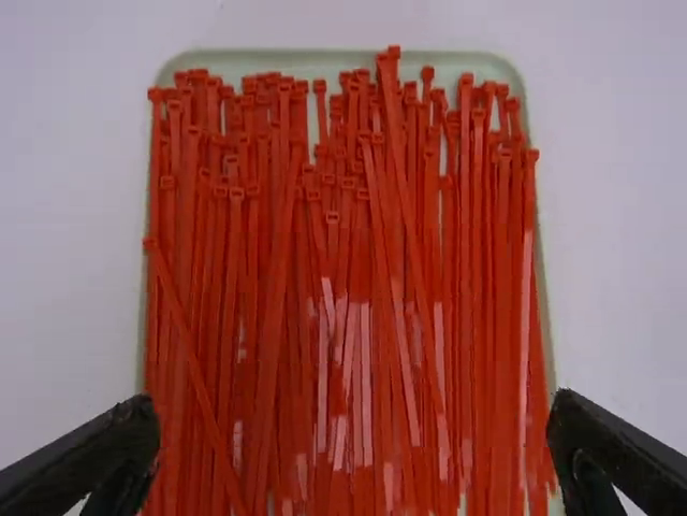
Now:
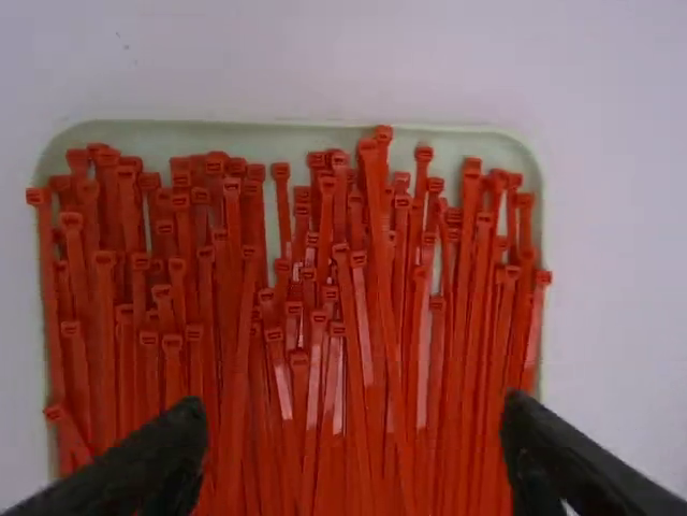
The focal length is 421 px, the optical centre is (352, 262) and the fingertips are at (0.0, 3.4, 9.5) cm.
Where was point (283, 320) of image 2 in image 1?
[320, 187]
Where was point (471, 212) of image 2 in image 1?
[467, 109]
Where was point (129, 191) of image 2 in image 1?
[213, 94]
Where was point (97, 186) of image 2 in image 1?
[192, 90]
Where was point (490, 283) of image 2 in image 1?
[487, 162]
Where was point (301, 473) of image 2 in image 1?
[333, 310]
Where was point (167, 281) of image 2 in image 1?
[236, 152]
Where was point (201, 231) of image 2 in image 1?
[261, 124]
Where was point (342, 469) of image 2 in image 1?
[369, 311]
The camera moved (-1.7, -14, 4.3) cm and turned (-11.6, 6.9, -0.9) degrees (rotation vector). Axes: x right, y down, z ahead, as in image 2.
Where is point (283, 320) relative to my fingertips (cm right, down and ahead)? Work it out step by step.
Same point in image 1: (320, 187)
Lens distortion: small
Without the rotation = (320, 187) rotated by (11.6, -6.9, 0.9) degrees = (267, 91)
Parallax in y = 91 − 320 = -229 px
Pixels from centre = 91 − 262 = -171 px
Depth = (focal length × move down − pixels from centre × move ahead) ÷ parallax = (421 × (-14) − (-171) × 4.3) ÷ (-229) = (-5894 − (-735.3)) ÷ (-229) = -5158.7 ÷ (-229) = 22.5 cm
Right of the camera = (x − centre x) × depth ÷ focal length = (283 − 352) × 22.5 ÷ 421 = -3.7 cm
Down from the camera = (y − centre y) × depth ÷ focal length = (320 − 262) × 22.5 ÷ 421 = 3.1 cm
From the fingertips = (right, down, depth) − fingertips = (-3.7, 3.1, 22.5) − (0.0, 3.4, 9.5) = (-3.7, -0.3, 13.0) cm
Would closing now pinch that exact spot? no
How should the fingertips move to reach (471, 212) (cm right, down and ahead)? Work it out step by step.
Same point in image 1: (467, 109)
Lens distortion: small
Without the rotation = (467, 109) rotated by (11.6, -6.9, 0.9) degrees = (426, 11)
Parallax in y = 11 − 212 = -201 px
Pixels from centre = 11 − 262 = -251 px
Depth = (focal length × move down − pixels from centre × move ahead) ÷ parallax = (421 × (-14) − (-251) × 4.3) ÷ (-201) = (-5894 − (-1079.3)) ÷ (-201) = -4814.7 ÷ (-201) = 24.0 cm
Right of the camera = (x − centre x) × depth ÷ focal length = (471 − 352) × 24.0 ÷ 421 = 6.8 cm
Down from the camera = (y − centre y) × depth ÷ focal length = (212 − 262) × 24.0 ÷ 421 = -2.9 cm
From the fingertips = (right, down, depth) − fingertips = (6.8, -2.9, 24.0) − (0.0, 3.4, 9.5) = (6.8, -6.3, 14.5) cm
Would closing now pinch that exact spot? no
